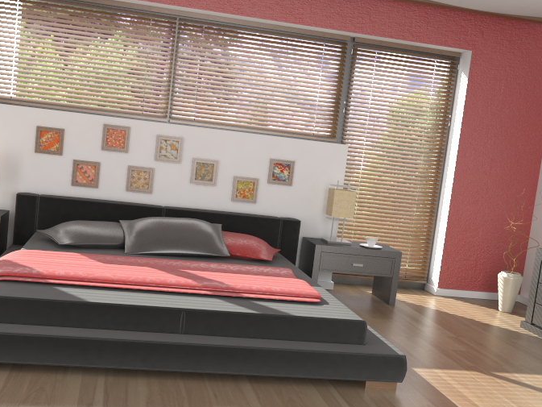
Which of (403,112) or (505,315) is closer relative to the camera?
(505,315)

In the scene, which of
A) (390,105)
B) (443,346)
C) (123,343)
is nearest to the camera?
(123,343)

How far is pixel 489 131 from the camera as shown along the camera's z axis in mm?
6186

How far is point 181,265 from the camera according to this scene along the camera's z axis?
4.32 m

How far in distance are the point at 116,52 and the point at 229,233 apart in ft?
5.71

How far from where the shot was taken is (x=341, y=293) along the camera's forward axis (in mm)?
5797

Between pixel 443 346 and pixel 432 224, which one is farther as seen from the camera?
pixel 432 224

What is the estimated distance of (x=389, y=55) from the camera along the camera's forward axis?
6117 millimetres

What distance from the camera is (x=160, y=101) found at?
5.79m

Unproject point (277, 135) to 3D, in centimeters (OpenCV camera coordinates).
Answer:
(5, -57, 603)

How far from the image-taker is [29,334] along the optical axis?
10.1 feet

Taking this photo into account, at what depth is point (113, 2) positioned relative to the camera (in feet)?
18.4

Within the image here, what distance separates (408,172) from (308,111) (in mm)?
1070

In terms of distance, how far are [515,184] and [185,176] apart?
2.89 meters

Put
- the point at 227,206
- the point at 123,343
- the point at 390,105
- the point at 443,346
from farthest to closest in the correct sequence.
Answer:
the point at 390,105, the point at 227,206, the point at 443,346, the point at 123,343

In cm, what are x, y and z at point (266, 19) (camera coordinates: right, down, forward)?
(-4, -145, 571)

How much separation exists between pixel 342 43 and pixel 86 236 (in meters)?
2.74

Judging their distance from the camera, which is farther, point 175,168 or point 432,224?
point 432,224

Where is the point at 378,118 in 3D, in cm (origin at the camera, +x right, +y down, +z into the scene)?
(93, -73, 622)

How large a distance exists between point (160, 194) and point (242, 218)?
0.67m

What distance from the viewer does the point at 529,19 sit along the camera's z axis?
5.85 meters

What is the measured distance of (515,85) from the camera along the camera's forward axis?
20.3 ft

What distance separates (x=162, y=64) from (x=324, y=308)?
2.90m
